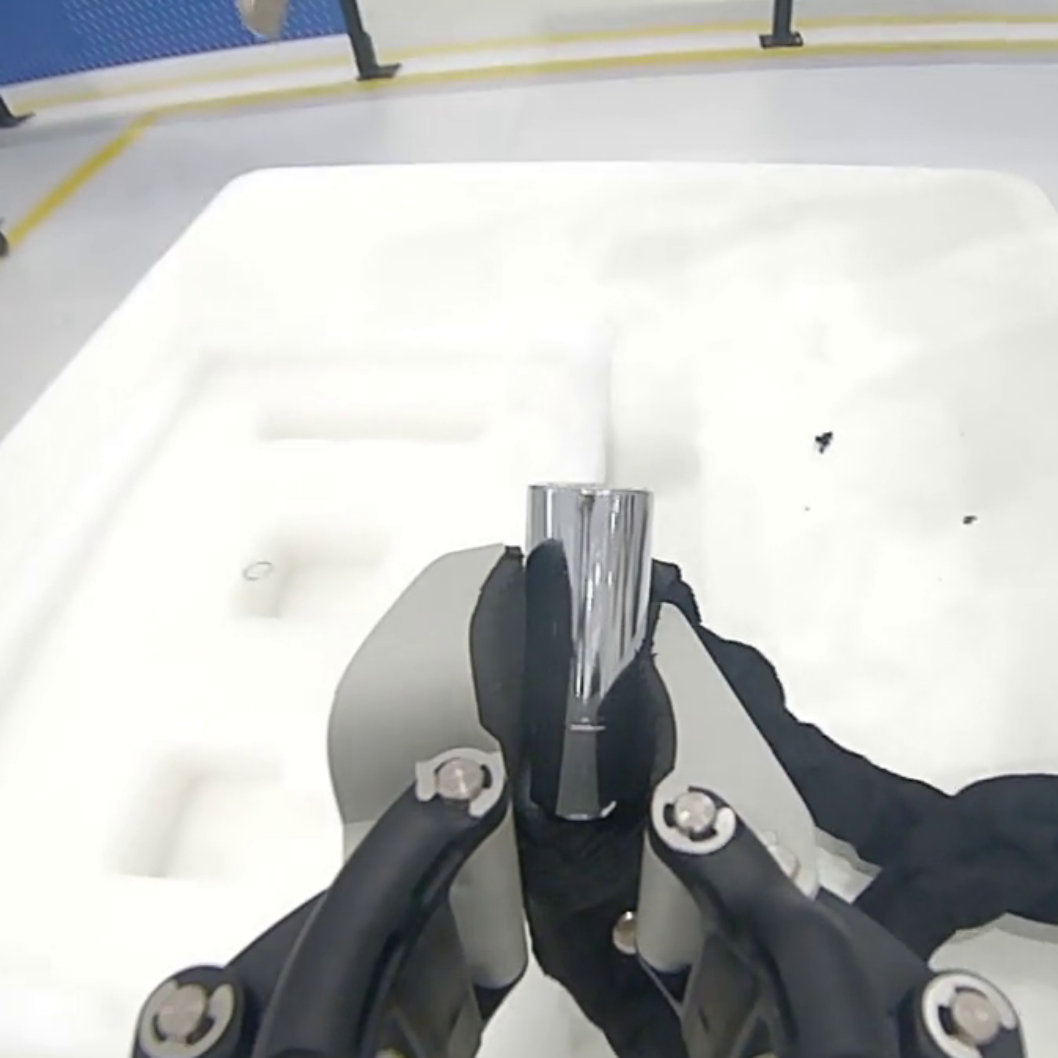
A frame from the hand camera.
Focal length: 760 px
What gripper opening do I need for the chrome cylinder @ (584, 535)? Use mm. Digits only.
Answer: 16
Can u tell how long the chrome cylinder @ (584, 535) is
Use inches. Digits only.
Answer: 1.9
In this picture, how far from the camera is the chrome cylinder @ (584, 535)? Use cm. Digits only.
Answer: 10.6
